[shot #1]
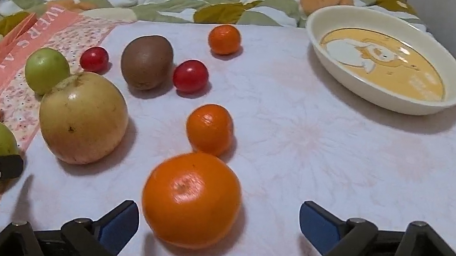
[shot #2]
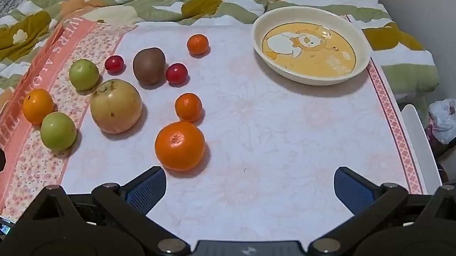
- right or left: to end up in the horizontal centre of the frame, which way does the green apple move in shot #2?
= right
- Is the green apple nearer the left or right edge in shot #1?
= left
